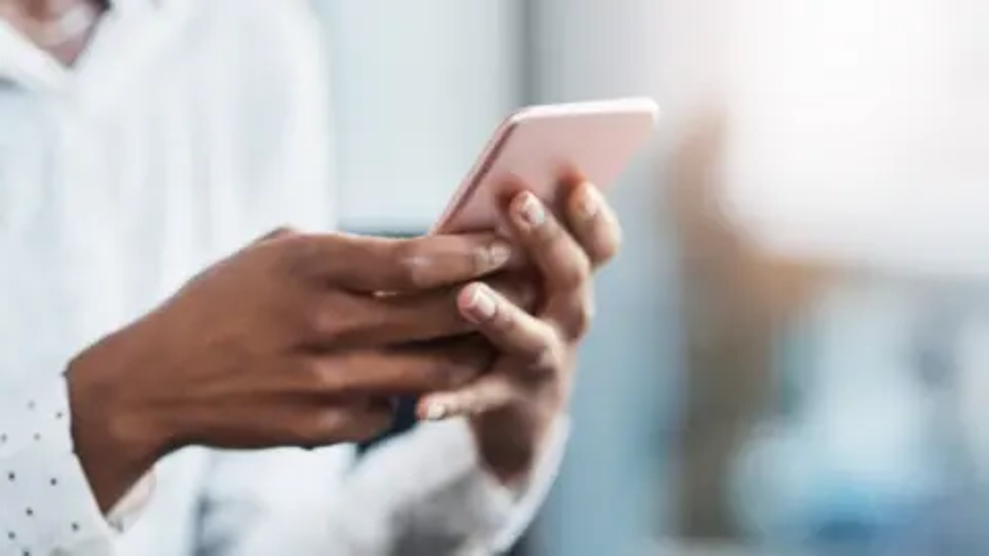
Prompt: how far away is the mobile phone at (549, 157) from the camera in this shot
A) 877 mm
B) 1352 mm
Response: A

